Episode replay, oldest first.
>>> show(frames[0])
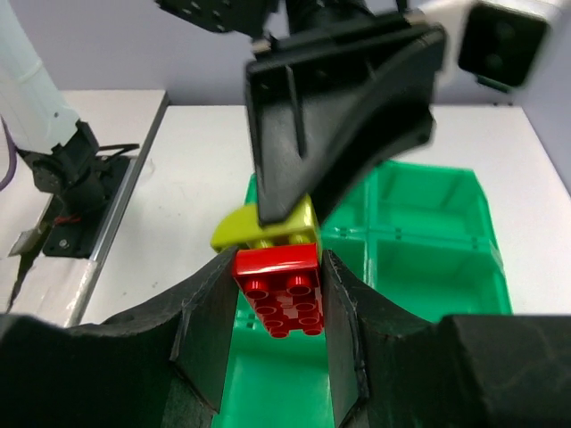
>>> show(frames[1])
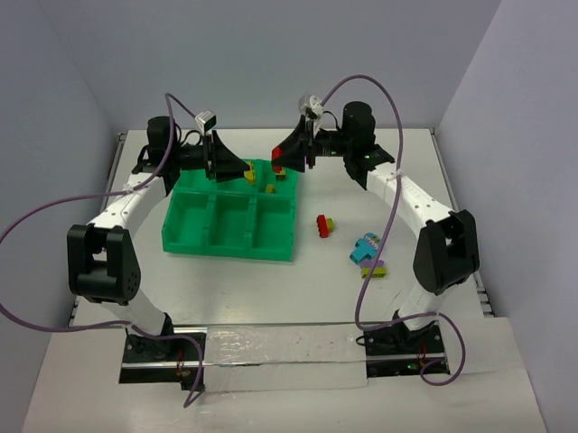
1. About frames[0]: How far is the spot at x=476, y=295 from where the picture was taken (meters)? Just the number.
0.443
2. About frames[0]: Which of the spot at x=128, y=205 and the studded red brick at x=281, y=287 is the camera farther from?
spot at x=128, y=205
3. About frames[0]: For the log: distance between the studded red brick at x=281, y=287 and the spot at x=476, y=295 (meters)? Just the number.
0.397
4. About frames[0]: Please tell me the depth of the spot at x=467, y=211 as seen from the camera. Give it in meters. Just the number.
0.513
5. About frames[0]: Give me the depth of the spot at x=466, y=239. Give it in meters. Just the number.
0.407
